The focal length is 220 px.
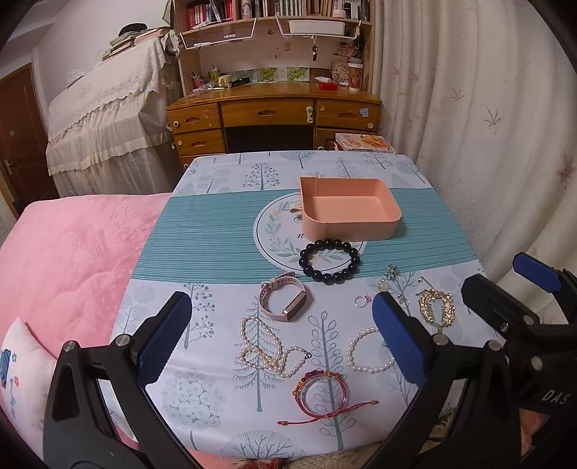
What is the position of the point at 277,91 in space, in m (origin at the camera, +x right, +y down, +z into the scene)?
(-0.032, -0.814, 1.150)

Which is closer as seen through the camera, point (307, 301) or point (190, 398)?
point (190, 398)

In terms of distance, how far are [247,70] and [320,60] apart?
59.6 cm

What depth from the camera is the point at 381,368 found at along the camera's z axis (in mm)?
232

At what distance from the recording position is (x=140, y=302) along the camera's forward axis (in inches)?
12.22

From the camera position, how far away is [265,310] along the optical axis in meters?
0.30

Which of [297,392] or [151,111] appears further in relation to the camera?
[151,111]

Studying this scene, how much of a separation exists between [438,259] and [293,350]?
31.6 centimetres

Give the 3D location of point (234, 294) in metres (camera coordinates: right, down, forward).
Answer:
(-0.075, 0.104, 0.327)

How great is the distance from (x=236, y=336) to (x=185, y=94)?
66.85 inches

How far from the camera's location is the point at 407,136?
872mm

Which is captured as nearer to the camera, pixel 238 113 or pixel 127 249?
pixel 127 249

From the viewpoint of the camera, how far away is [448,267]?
334mm

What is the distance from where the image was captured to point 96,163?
4.404 feet

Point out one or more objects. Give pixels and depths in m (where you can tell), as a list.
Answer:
- wooden desk (274, 115): 1.150 m
- pale curtain (468, 108)
- cream lace cover (108, 119)
- pink bedspread (72, 252)

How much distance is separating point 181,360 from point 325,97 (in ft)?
4.11

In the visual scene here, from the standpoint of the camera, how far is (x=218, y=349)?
0.26 metres

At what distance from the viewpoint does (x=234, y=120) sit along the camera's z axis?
46.61 inches
